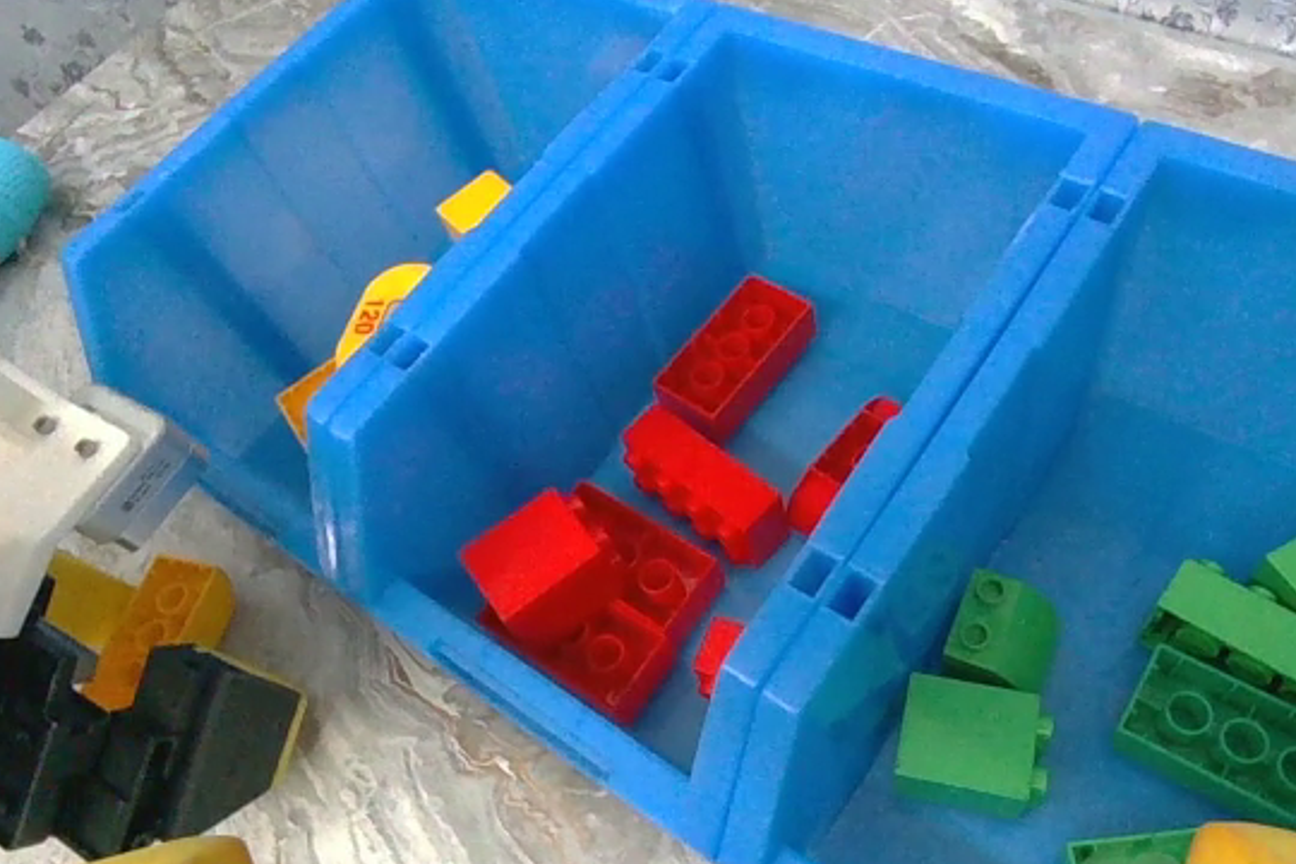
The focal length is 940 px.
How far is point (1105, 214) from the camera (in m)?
0.265
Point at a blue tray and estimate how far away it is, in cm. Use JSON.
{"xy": [1242, 351], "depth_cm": 29.8}
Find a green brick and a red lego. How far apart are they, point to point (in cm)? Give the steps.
Green brick: pixel (1242, 747), depth ≈ 27.7 cm
Red lego: pixel (750, 342), depth ≈ 37.6 cm
Offset across the image ≈ 20.0 cm
Depth offset = 37.6 - 27.7 = 9.9 cm
Total distance = √(offset across the image² + depth offset²) = √(20.0² + 9.9²) = 22.3 cm
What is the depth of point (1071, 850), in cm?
26.7
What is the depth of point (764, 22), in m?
0.322
